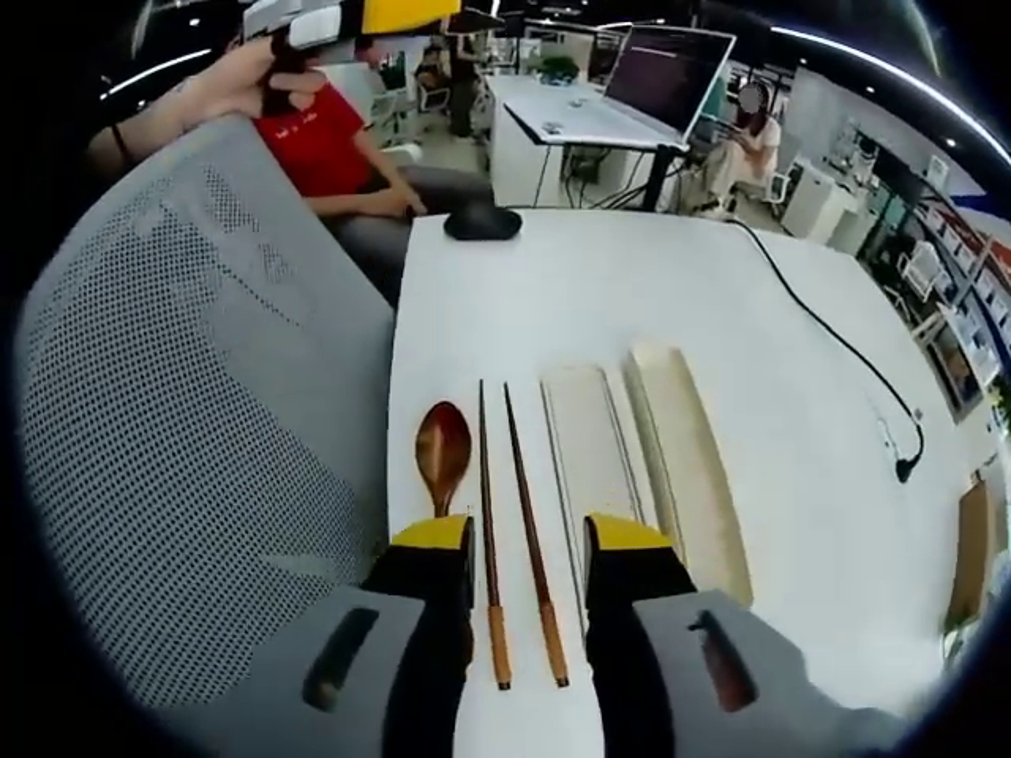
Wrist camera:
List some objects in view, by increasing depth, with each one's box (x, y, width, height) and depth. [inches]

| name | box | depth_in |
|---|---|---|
| brown wooden chopstick | [479, 381, 33, 309] | 6.1 |
| brown wooden chopstick | [504, 384, 65, 303] | 6.1 |
| brown wooden spoon | [415, 401, 57, 117] | 9.0 |
| black computer mouse | [444, 202, 79, 40] | 15.4 |
| white desk | [483, 74, 177, 133] | 18.0 |

